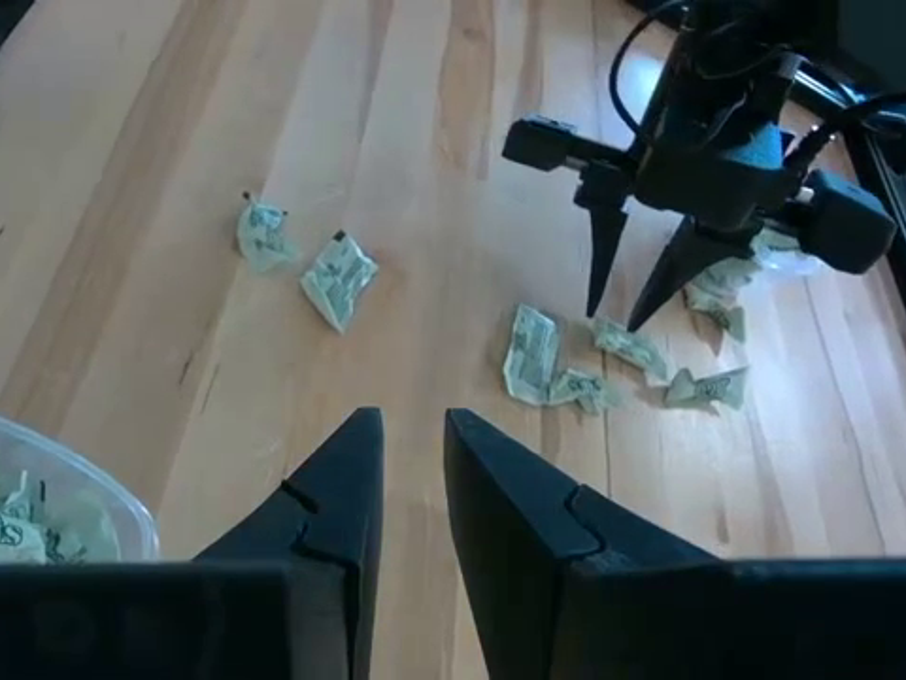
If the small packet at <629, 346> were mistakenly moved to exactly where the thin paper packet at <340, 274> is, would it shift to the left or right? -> Left.
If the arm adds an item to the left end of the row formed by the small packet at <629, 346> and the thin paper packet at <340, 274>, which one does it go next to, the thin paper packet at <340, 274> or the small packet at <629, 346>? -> The thin paper packet.
